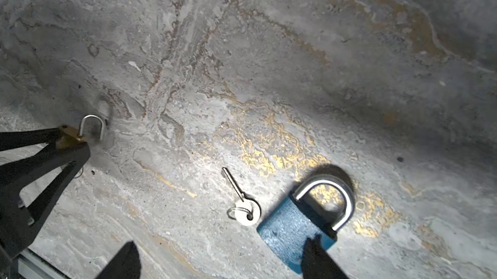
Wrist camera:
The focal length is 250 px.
[request] If the goal is to move the gripper away from the padlock, is the correct sideways direction left or right?
[reply] left
[request] Starting at the thin key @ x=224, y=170 in the picture, would you move down or up to reach the padlock?
[reply] down
[request] Determine whether a 0.02 m forward translation of the gripper leaves the fingertips short of the point level with the padlock. Yes or no?
[reply] yes
